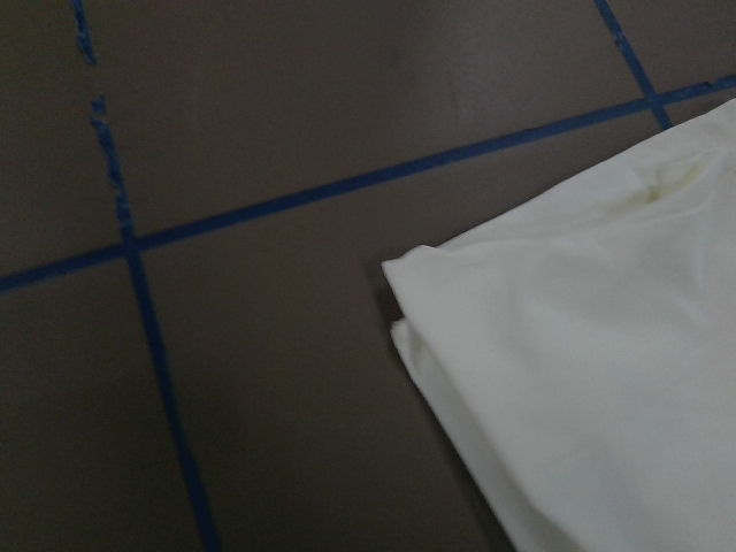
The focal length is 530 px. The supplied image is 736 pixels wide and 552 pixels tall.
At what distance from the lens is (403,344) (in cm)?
34.2

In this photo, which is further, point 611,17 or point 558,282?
point 611,17

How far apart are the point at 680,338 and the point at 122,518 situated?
36.3cm

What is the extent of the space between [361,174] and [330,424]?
0.597ft

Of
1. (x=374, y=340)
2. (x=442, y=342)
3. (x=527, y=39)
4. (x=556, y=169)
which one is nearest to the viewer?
(x=442, y=342)

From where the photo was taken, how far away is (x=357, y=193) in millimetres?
398

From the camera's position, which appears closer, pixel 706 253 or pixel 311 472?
pixel 311 472

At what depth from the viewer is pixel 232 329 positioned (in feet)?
1.17

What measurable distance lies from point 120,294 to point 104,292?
0.01 meters

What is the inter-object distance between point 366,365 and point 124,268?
0.17 m

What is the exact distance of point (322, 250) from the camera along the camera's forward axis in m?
0.38

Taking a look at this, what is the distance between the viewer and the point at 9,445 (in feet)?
1.07

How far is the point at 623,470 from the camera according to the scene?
1.017 ft

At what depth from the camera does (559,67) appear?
0.42 metres

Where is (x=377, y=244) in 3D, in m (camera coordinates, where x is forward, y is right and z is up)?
(0.384, 0.007, 0.025)

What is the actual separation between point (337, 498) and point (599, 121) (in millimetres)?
330

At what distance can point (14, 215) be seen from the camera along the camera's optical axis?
365mm

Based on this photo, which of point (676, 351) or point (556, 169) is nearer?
point (676, 351)

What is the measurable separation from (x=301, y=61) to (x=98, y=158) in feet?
0.56

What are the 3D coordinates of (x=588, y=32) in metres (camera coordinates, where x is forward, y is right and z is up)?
(0.425, 0.175, 0.196)

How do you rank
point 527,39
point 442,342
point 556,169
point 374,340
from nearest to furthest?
point 442,342 < point 374,340 < point 556,169 < point 527,39

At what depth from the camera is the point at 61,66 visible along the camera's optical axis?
0.40m

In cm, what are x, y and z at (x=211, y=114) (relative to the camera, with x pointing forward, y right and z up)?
(40.4, -11.9, 12.4)
